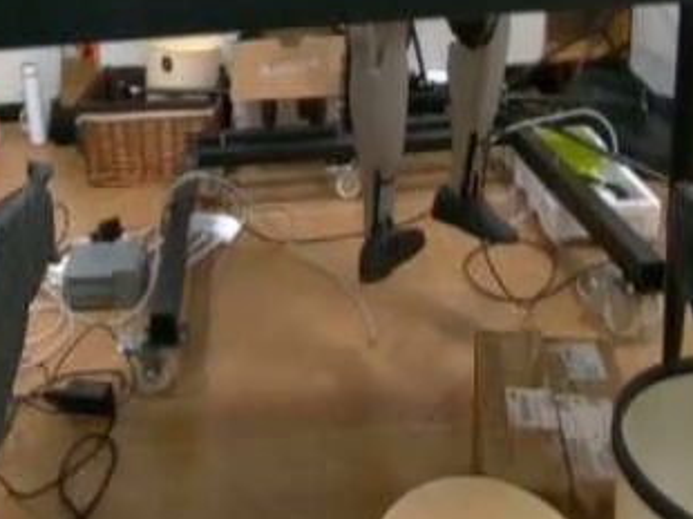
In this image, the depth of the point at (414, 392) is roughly 56.0 inches.
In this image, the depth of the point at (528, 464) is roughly 37.3 inches.
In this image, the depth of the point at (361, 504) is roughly 47.2 inches.
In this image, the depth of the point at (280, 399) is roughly 55.3 inches.
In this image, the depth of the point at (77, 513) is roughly 46.2 inches.
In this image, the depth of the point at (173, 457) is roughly 50.5 inches.
